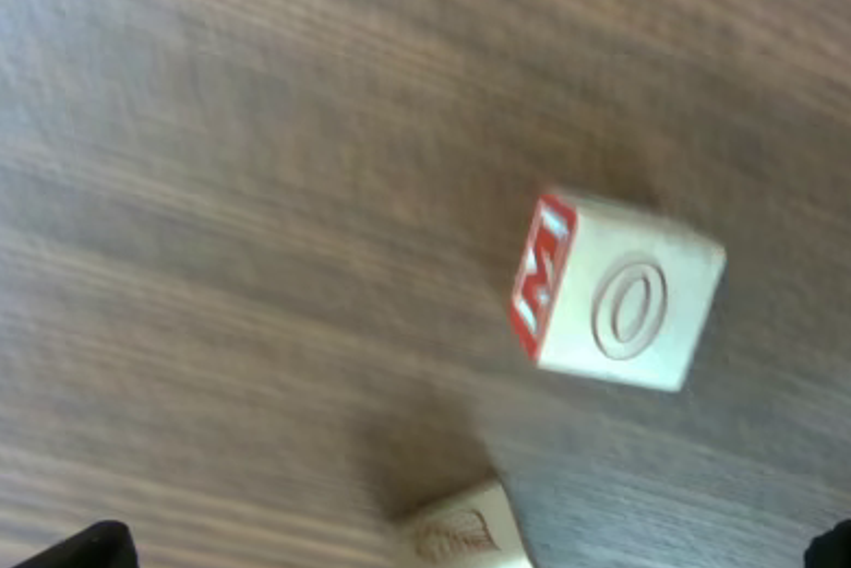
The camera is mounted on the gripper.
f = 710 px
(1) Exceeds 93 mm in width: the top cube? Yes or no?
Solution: no
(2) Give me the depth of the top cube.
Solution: From where the picture was taken, the top cube is about 128 mm away.
